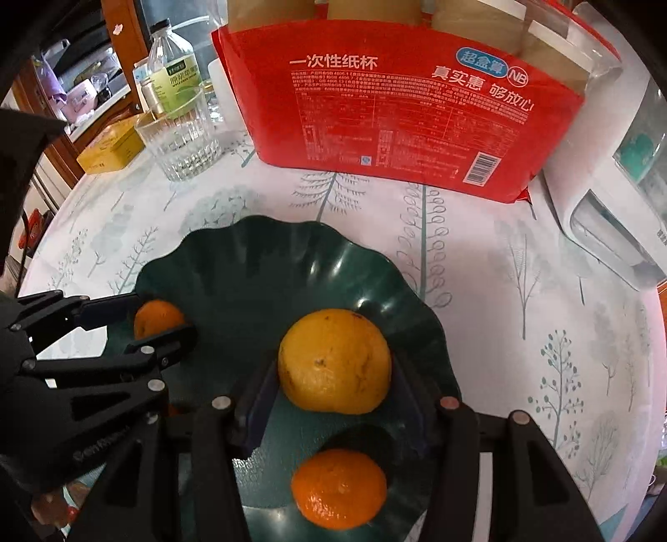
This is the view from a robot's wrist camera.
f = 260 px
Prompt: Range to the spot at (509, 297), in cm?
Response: 17 centimeters

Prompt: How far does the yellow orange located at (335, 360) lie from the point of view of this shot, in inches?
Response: 4 inches

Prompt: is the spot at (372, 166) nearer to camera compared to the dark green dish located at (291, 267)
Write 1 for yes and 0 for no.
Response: 0

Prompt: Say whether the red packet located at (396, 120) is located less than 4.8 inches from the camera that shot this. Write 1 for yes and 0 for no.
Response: 0

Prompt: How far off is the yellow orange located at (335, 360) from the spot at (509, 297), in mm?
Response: 155 millimeters

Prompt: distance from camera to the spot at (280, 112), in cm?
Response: 16 centimeters

